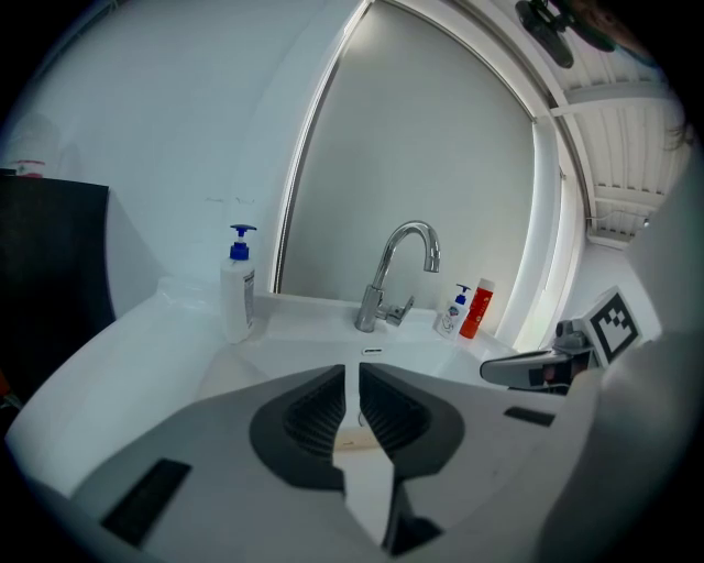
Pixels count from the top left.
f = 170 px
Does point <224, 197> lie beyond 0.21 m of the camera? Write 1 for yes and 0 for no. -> 1
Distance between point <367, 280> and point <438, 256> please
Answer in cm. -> 37.4 cm
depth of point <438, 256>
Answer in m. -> 0.223 m
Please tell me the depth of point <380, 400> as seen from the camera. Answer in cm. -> 8.1 cm
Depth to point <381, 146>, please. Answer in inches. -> 18.4 in
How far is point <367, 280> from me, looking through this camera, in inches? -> 23.2 in
